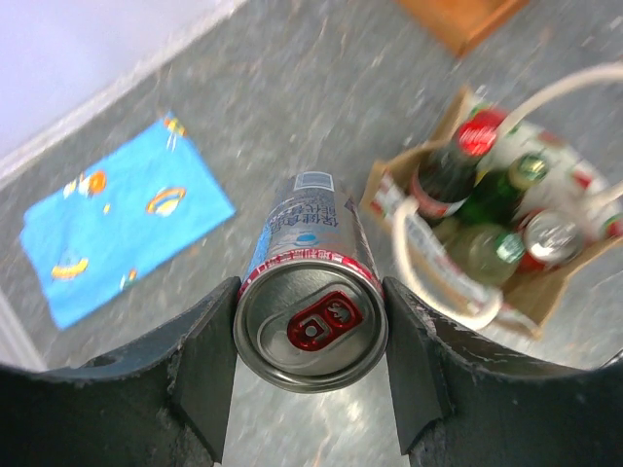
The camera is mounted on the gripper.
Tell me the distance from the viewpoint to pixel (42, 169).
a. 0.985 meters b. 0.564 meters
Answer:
b
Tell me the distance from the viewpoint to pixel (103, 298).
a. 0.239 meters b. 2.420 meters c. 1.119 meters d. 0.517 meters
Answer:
d
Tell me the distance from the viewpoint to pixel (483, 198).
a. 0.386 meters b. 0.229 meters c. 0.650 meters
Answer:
a
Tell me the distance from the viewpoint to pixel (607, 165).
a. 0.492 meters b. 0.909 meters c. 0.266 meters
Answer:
a
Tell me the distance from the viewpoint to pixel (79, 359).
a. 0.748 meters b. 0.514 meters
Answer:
b
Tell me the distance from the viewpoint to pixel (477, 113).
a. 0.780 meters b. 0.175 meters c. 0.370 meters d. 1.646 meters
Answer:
c
